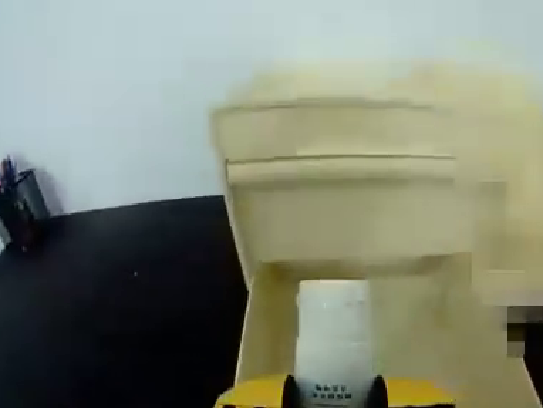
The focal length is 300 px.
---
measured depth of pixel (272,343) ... 5.2 inches
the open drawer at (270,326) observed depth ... 5.5 inches
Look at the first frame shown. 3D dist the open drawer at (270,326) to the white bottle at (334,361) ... 1.9 inches
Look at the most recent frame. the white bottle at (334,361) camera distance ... 3.8 inches
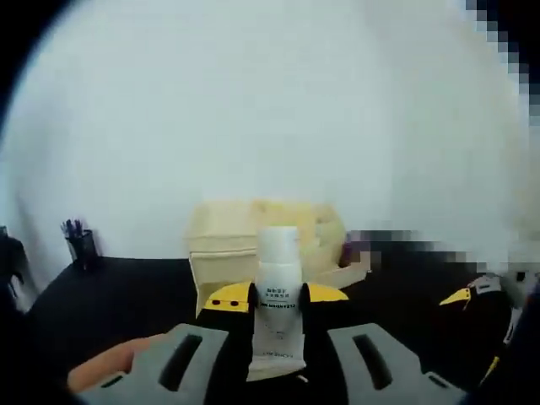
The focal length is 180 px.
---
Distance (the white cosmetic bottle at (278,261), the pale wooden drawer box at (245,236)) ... 5.3 inches
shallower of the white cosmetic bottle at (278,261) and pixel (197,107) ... the white cosmetic bottle at (278,261)
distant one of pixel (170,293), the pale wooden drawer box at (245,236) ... pixel (170,293)
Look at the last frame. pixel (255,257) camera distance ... 9.9 inches
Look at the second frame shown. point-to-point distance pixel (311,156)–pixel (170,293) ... 19.2 inches
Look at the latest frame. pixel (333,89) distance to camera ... 18.5 inches
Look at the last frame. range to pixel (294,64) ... 16.2 inches
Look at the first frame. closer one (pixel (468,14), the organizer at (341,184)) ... the organizer at (341,184)
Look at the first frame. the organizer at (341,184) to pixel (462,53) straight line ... 10.9 inches
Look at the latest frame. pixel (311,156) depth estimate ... 19.2 inches
